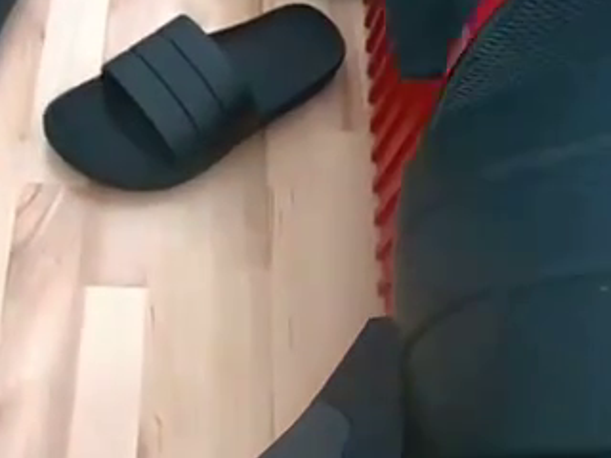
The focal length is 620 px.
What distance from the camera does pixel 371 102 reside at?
57.6 cm

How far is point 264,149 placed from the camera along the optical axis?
0.532 m

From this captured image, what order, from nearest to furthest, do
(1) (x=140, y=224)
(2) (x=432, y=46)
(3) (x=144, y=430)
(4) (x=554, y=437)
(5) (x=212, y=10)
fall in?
1. (4) (x=554, y=437)
2. (2) (x=432, y=46)
3. (3) (x=144, y=430)
4. (1) (x=140, y=224)
5. (5) (x=212, y=10)

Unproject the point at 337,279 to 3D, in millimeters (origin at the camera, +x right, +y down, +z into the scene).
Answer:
(26, 41, 499)

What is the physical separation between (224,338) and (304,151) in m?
0.181

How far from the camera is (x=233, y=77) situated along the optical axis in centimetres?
46.8

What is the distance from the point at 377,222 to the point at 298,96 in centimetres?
12.7

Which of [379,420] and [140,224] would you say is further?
[140,224]

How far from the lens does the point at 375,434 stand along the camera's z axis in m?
0.064

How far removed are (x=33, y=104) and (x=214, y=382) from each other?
25.8 centimetres

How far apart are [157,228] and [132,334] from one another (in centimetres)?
8.4

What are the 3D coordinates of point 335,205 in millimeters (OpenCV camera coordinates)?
(26, -20, 528)

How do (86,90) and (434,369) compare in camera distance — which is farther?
(86,90)

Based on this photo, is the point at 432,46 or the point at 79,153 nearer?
the point at 432,46

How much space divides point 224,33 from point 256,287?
0.218 meters

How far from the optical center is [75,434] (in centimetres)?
40.6

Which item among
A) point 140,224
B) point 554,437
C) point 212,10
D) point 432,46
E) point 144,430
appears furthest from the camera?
point 212,10

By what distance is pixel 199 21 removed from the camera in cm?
56.9

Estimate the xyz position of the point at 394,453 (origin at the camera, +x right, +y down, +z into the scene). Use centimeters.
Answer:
(0.9, 2.2, 6.1)

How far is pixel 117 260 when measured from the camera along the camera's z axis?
459 millimetres

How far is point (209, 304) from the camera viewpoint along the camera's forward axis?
0.464 meters

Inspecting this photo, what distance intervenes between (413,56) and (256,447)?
14.10 inches

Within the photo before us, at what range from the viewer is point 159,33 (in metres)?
0.476
